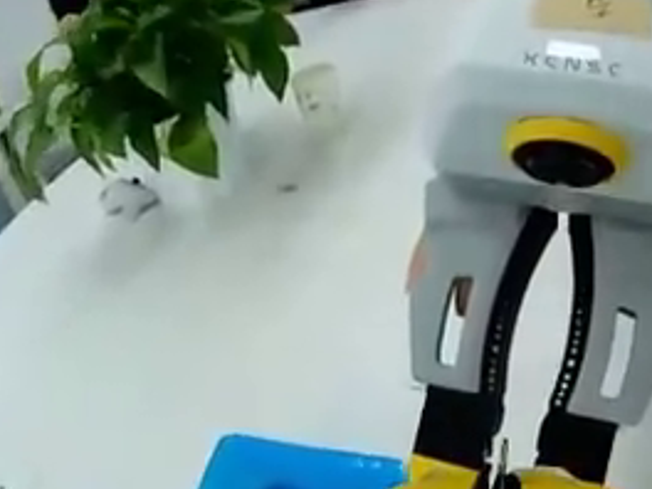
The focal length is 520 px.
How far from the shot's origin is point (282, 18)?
563mm

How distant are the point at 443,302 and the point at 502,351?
0.024m

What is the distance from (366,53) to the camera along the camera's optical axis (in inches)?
40.73

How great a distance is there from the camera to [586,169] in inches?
3.97

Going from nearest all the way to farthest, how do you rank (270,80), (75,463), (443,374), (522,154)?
(522,154), (443,374), (75,463), (270,80)

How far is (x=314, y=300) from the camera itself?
17.99 inches

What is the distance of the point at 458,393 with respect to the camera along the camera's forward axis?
0.483 feet

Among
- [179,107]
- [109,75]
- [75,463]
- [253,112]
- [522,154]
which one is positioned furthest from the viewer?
[253,112]

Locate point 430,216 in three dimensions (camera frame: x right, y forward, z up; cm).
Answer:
(3.3, 16.4, 0.9)

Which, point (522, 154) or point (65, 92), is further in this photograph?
point (65, 92)

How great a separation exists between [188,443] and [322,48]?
3.286 feet

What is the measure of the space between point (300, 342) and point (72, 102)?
0.379 metres

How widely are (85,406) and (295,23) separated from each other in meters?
1.405

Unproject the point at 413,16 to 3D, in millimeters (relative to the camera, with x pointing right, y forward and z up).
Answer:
(195, 1230, 580)

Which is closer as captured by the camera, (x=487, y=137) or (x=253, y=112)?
(x=487, y=137)

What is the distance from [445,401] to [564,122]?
0.299 feet

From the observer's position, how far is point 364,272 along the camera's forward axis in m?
0.463

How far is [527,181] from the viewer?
0.394 ft

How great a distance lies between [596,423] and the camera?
126 mm

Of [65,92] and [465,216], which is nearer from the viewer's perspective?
[465,216]

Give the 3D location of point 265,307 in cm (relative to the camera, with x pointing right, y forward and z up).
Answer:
(-5.6, 47.3, -5.6)

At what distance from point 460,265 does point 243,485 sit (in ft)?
0.732

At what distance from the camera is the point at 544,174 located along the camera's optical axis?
0.109 m
